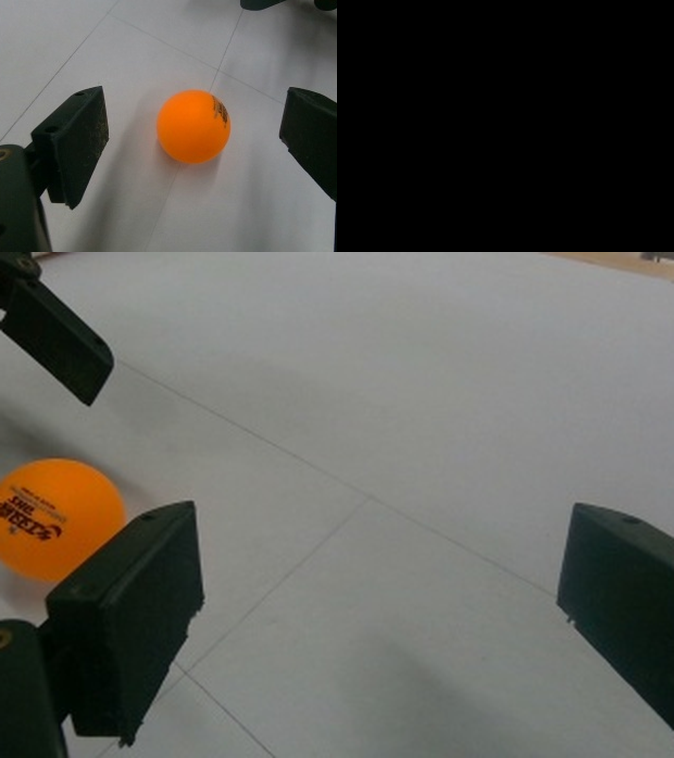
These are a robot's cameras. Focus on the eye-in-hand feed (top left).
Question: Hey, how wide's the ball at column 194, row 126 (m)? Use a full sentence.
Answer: To fit around the ball at column 194, row 126, the fingers should spread 0.037 m.

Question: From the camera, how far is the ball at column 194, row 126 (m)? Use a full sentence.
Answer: The range from the camera to the ball at column 194, row 126 is 0.113 m.

